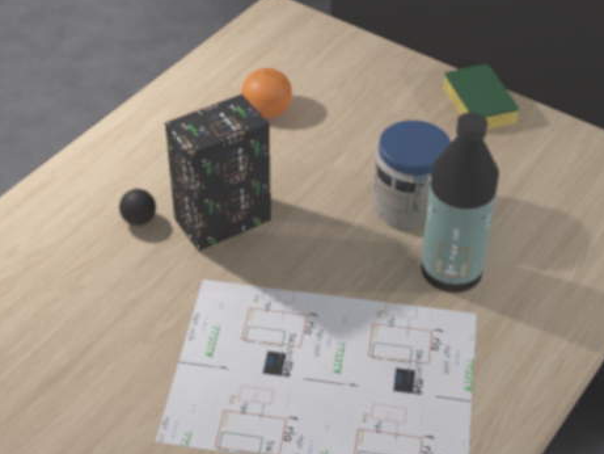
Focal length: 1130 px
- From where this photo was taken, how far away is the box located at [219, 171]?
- 121 centimetres
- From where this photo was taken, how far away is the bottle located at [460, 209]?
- 114 centimetres
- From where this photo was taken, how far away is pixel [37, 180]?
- 135 centimetres
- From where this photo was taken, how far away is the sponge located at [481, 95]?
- 143 centimetres
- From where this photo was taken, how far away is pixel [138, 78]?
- 256 centimetres
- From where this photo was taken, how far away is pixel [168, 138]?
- 121 centimetres
